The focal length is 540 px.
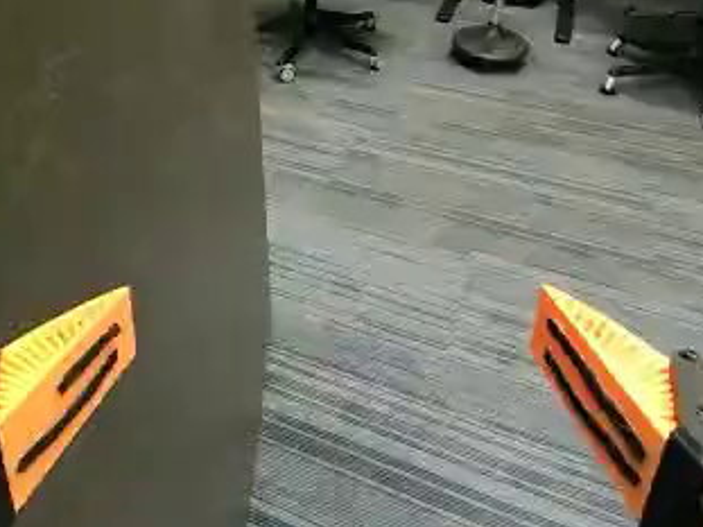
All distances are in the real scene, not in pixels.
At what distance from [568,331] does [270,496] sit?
94.9 centimetres

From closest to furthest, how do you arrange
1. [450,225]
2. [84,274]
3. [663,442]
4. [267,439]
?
[663,442] → [84,274] → [267,439] → [450,225]

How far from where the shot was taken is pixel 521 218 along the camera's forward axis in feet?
5.03

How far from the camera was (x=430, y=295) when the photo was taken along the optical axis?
4.373 feet

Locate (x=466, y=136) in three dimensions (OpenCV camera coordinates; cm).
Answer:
(38.8, -43.5, 179.5)

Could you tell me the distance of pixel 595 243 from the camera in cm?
148.3

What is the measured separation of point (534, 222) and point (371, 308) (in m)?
0.56

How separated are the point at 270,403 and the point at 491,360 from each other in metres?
0.48

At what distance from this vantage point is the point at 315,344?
1218 mm

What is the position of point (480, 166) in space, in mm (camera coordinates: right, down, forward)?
(404, -314, 1688)

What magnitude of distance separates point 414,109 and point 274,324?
103.6cm

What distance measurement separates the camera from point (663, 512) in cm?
12.7

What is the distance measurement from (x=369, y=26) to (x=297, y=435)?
184.0cm

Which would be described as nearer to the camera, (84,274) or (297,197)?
(84,274)

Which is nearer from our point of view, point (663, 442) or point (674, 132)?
point (663, 442)

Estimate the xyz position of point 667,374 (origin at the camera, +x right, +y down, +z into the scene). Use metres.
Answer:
(0.079, 0.027, 0.145)

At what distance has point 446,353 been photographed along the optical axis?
4.028ft

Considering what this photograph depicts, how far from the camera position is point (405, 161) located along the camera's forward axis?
5.527ft

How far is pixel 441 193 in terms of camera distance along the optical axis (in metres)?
1.59

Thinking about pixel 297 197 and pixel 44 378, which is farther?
pixel 297 197

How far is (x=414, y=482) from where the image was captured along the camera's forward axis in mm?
1047

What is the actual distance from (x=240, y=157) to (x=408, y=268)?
2.573ft

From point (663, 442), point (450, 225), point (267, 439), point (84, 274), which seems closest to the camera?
point (663, 442)
